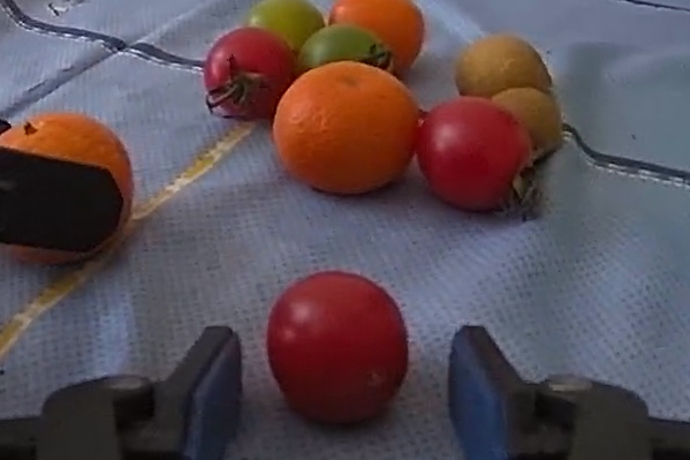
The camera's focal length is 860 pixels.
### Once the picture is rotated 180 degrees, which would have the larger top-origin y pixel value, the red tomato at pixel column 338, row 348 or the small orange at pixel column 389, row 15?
the small orange

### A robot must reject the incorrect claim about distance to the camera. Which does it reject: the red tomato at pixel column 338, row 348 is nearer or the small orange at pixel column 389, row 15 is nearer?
the small orange is nearer

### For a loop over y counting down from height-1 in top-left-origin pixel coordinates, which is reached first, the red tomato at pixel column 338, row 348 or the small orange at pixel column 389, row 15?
the red tomato

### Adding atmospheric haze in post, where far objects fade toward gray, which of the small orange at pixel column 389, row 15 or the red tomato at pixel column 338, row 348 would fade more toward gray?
the small orange

